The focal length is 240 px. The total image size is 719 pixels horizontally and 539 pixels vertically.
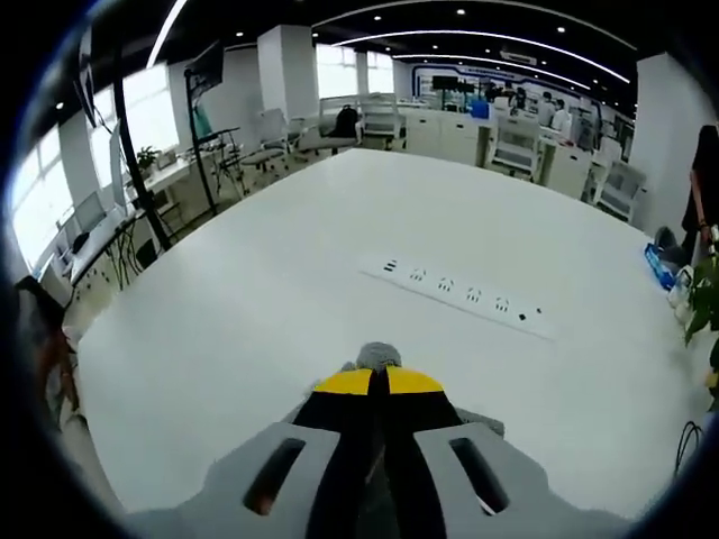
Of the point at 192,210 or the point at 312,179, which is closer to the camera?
the point at 312,179

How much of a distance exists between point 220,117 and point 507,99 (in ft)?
15.132

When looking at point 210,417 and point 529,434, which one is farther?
point 210,417

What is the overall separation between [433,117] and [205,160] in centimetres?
221.0

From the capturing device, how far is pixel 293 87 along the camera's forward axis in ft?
10.277

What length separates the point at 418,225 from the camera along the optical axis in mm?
431

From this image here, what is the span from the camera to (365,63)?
4.636 meters

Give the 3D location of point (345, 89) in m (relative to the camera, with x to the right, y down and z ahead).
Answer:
(-0.625, -4.143, 4.565)

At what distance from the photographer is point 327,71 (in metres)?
3.990

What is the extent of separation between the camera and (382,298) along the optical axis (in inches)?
11.89

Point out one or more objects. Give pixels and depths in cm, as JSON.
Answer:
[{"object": "table", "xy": [247, 281], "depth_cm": 33.4}, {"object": "white power strip", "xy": [461, 294], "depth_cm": 29.9}]

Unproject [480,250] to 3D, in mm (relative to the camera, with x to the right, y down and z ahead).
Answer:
(181, -19, 368)

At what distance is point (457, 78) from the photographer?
3931mm

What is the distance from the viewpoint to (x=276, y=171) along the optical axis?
3.060 meters

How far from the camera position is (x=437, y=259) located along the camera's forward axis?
35.4 centimetres

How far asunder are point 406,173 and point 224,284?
552 mm

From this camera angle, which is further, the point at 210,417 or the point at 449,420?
the point at 210,417

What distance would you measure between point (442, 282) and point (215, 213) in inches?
74.69
